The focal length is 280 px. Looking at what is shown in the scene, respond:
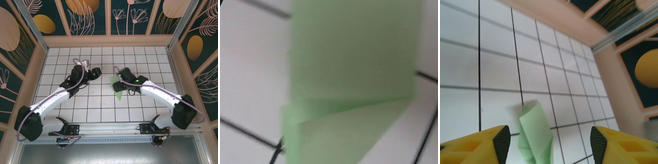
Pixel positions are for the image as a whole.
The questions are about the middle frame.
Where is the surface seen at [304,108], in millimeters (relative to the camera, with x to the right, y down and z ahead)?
(-20, 21, 224)

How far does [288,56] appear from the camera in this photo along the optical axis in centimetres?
22.9

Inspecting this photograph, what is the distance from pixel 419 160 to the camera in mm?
215

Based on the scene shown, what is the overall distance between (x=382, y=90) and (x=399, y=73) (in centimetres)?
2.0

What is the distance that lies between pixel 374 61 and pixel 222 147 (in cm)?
14.1

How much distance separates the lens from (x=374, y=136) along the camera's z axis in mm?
219

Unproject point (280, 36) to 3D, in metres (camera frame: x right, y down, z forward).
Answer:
(-0.040, -0.037, 0.231)

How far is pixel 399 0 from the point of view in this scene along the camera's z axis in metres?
0.229

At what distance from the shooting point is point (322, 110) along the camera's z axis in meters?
0.223

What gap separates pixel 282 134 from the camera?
0.730 feet

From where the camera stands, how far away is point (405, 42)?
225 mm

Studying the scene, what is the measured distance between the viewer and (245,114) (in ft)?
0.741

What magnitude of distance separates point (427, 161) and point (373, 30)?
10.9 cm

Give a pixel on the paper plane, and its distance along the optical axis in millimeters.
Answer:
(347,77), 225 millimeters
